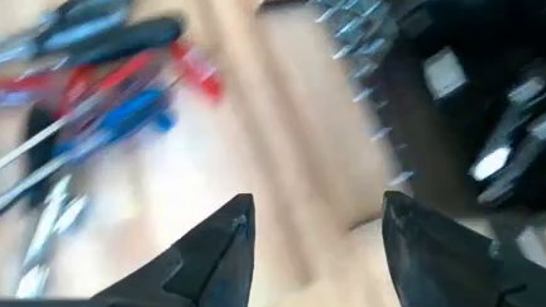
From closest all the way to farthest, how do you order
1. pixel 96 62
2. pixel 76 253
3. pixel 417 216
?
pixel 417 216 → pixel 76 253 → pixel 96 62

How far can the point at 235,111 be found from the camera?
0.41m

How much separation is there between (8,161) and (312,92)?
0.29 meters

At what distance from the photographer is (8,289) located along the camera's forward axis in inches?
12.70

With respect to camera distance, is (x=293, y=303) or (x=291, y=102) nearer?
(x=293, y=303)

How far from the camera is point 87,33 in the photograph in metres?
0.39

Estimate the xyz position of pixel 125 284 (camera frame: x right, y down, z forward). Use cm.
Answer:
(-2.2, 2.0, 6.3)

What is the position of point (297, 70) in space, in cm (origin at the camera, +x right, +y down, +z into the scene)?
(2.7, -9.0, 43.8)

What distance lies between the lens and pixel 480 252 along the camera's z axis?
0.07 metres

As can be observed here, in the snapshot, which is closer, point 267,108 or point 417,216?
point 417,216

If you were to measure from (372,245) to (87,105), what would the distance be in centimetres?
28.6

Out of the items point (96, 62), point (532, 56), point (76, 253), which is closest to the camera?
point (532, 56)

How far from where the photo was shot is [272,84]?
16.80 inches

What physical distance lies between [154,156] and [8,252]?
13.7 centimetres

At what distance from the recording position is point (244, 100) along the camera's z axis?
0.41 m

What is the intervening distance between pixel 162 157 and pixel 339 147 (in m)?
0.17

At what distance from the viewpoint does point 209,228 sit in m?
0.08

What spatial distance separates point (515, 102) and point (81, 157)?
314 millimetres

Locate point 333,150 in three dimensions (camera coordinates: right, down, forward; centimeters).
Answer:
(6.1, -0.3, 41.3)

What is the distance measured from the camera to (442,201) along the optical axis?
19.0 cm

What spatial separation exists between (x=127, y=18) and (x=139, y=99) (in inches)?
3.86

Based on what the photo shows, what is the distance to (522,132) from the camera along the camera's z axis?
0.611 feet

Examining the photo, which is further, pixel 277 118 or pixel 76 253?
pixel 277 118
